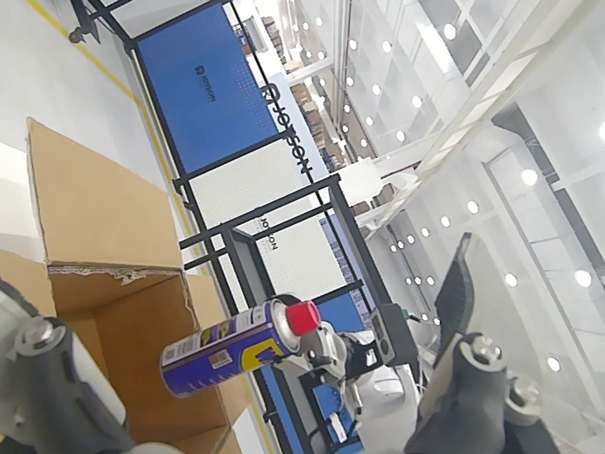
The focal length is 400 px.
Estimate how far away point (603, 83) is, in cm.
407.8
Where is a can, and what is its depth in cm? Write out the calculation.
Pixel: (264, 333)
Endpoints: (162, 376), (318, 311)
Span in the image = √((318 − 162)² + (376 − 311)²) = 169 px
Real span ≈ 18.9 cm
Distance = focal length × real span ÷ span in the image = 400 × 18.9 ÷ 169 = 44.7 cm
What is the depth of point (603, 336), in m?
4.821
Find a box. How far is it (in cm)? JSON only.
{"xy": [99, 258], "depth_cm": 36.7}
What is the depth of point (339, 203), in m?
1.094
